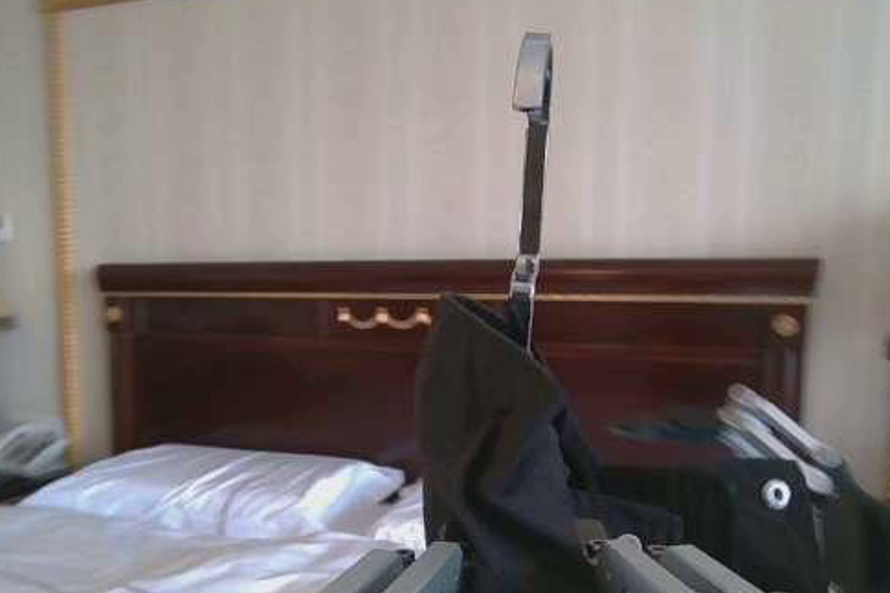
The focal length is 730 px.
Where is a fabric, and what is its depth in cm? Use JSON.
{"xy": [200, 489], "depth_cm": 167.7}
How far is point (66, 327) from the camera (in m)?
2.250
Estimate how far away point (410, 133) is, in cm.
186.1
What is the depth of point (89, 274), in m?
2.216
